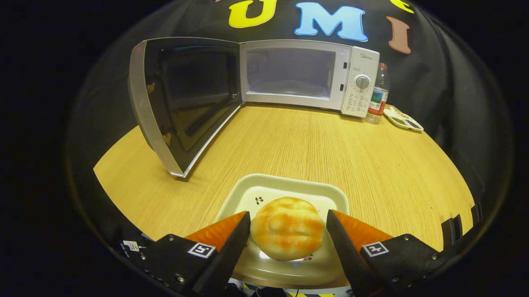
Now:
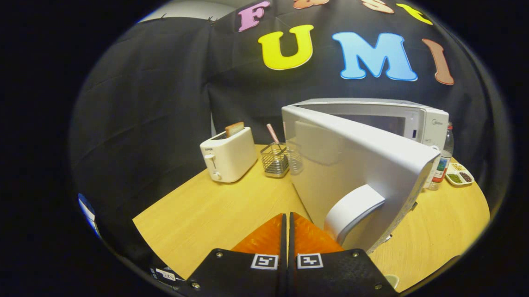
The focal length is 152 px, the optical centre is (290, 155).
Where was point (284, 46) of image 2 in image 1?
[250, 10]
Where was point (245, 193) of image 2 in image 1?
hidden
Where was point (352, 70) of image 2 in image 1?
[305, 28]
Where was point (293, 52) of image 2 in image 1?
[256, 15]
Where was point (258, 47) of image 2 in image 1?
[228, 12]
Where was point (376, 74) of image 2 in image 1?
[328, 33]
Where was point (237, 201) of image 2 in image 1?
hidden
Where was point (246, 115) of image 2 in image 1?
hidden
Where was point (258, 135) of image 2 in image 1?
hidden
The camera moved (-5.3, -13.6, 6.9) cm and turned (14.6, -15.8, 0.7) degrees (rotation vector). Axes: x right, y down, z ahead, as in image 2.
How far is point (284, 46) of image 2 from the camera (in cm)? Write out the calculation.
Match in image 1: (250, 10)
Lens distortion: too large to triangulate
Depth ≈ 56.4 cm
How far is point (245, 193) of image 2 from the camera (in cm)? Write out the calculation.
Match in image 1: hidden, so can't triangulate
Depth ≈ 42.0 cm
